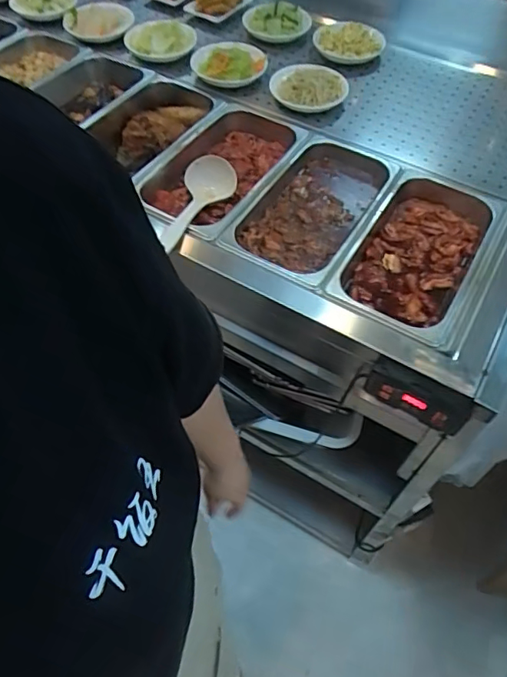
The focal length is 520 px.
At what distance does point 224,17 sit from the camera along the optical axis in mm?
1104

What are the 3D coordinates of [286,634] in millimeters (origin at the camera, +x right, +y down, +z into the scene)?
(81, 715, 1250)

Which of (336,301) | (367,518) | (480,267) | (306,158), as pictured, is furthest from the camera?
(367,518)

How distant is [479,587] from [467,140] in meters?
1.08

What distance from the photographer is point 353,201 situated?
849mm

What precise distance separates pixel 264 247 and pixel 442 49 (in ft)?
2.10

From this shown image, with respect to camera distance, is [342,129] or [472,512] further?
[472,512]

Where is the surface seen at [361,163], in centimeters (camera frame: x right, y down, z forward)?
(18.7, -30.2, 89.3)

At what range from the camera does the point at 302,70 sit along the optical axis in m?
0.94

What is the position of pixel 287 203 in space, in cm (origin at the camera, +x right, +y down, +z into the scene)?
(5.6, -22.3, 85.4)

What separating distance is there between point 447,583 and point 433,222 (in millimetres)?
980

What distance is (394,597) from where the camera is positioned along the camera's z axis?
4.125 ft

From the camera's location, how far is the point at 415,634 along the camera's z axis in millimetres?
1222

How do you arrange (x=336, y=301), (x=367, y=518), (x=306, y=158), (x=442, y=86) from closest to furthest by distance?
(x=336, y=301), (x=306, y=158), (x=442, y=86), (x=367, y=518)

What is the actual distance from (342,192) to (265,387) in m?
0.38

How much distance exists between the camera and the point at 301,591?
1294 millimetres

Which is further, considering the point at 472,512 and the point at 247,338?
the point at 472,512

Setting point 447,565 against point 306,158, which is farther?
point 447,565

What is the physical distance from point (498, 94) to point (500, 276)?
19.02 inches

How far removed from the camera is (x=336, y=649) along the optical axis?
4.042 ft

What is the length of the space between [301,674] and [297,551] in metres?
0.27

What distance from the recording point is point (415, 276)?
788 millimetres

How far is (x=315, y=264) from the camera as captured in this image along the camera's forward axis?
76.4 cm
